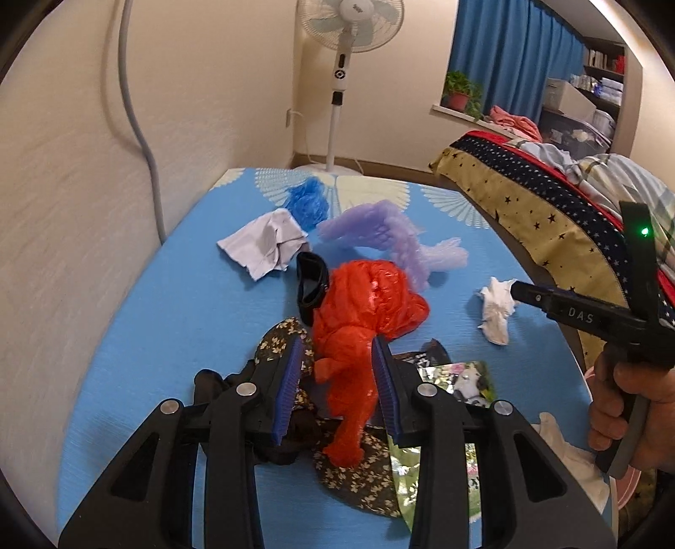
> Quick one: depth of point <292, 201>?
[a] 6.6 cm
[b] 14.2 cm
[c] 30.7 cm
c
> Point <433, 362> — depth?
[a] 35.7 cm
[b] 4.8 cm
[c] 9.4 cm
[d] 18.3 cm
d
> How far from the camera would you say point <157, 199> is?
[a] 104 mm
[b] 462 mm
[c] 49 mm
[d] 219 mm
d
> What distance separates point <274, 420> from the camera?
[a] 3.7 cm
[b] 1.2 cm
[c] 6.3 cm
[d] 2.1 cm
c
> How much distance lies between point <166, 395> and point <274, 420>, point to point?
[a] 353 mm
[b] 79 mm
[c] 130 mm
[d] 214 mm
c
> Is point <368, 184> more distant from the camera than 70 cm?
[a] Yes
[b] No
b
